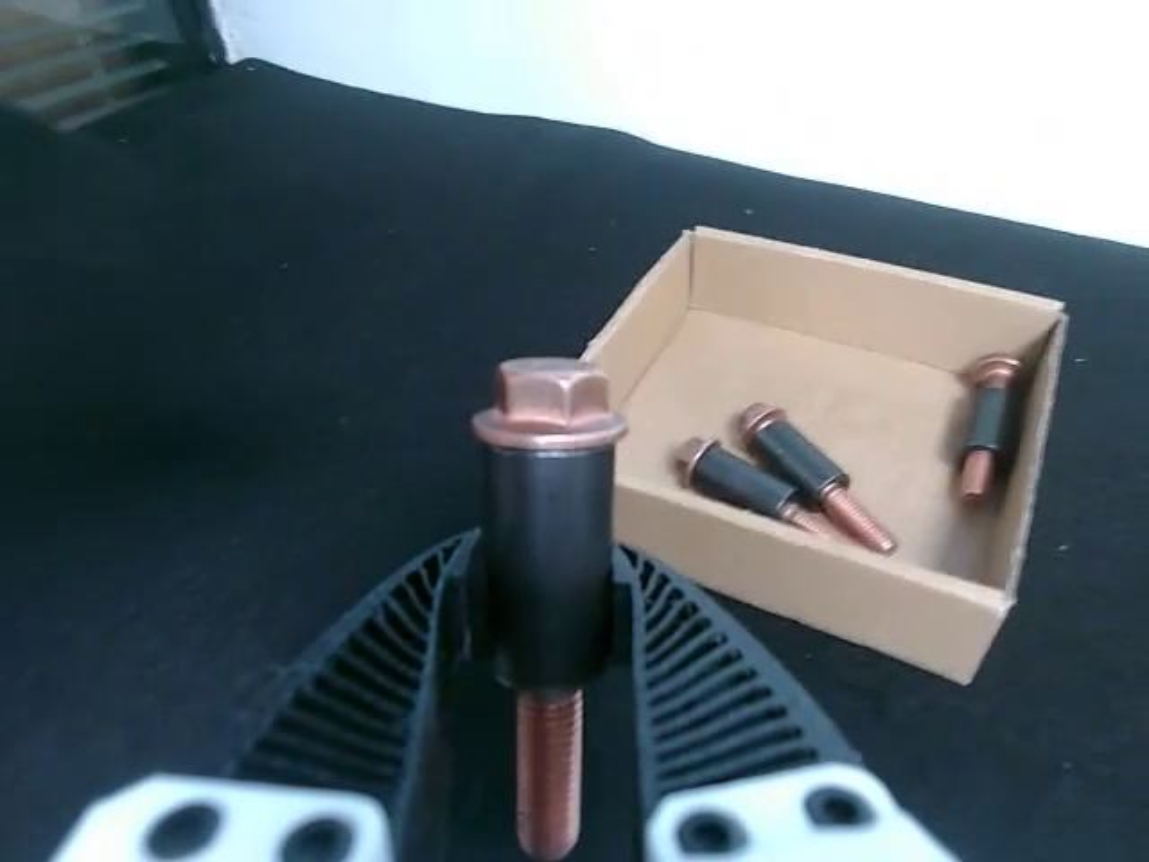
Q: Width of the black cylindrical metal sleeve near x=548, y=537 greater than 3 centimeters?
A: No.
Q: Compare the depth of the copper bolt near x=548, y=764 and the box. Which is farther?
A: box
